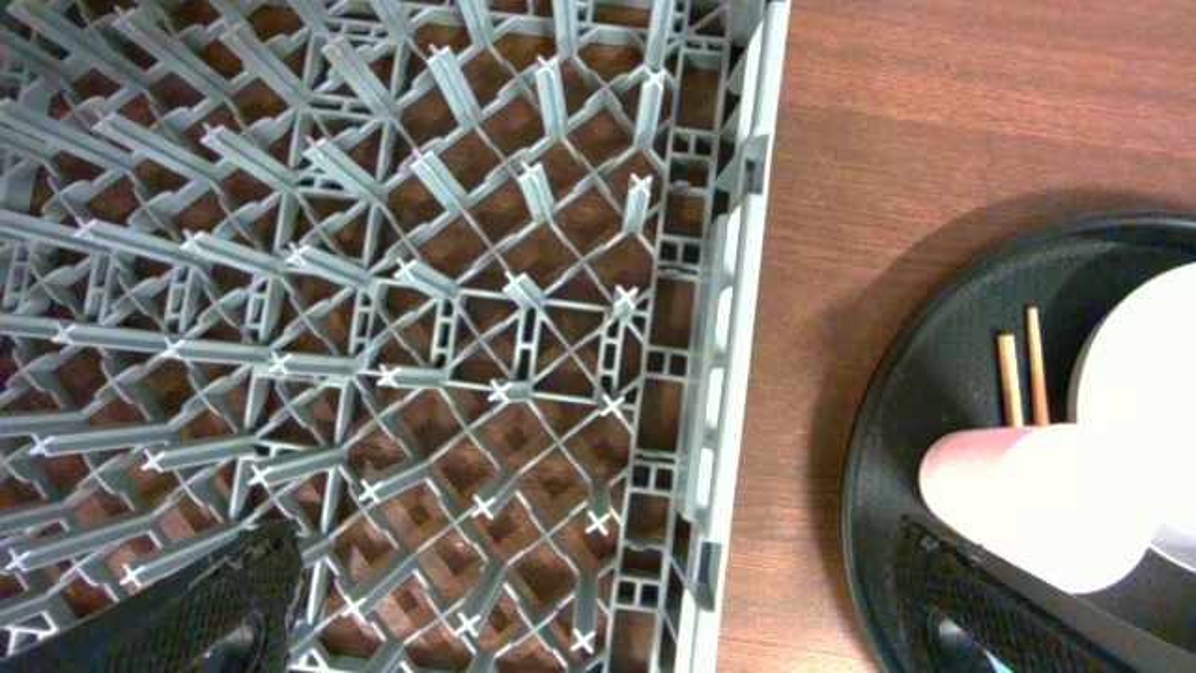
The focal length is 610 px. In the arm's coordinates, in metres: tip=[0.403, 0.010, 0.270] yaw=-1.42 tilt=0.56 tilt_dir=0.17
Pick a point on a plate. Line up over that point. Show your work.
Plate: at (1069, 270)
Going straight down, the gripper lands at: (603, 440)
Offset right in the image ≈ 0.289 m
Offset up in the image ≈ 0.106 m
Image right, in the arm's axes = (cos(yaw), sin(yaw)) = (cos(-1.42), sin(-1.42)) = (0.150, -0.989)
Image up, in the arm's axes = (-sin(yaw), cos(yaw)) = (0.989, 0.150)
Move = offset right · image right + offset up · image up = 0.289 · (0.150, -0.989) + 0.106 · (0.989, 0.150) = (0.148, -0.270) m
Target = tip + move = (0.403, 0.010) + (0.148, -0.270) = (0.551, -0.260) m
Length of the move = √(0.148² + (-0.270)²) = 0.308 m
Lined up to begin with (within 0.02 m)? 0.308 ≥ 0.02, so no
